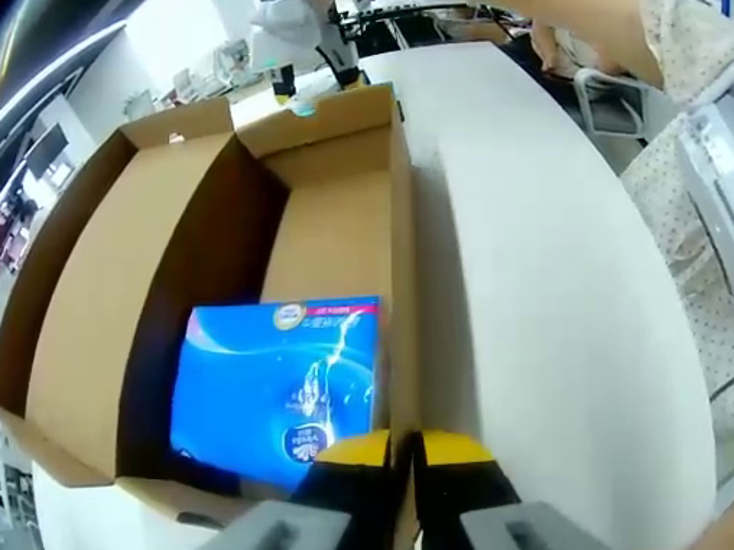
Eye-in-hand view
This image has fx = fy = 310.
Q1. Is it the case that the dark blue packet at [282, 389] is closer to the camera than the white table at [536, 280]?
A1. Yes.

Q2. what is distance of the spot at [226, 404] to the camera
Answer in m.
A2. The depth is 0.131 m.

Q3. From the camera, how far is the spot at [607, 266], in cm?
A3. Estimated at 17.4 cm.

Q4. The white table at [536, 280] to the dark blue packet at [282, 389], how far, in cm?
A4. Estimated: 17.4 cm.

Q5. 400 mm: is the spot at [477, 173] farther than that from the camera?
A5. No.

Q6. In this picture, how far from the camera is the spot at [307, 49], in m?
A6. It's about 0.234 m away.

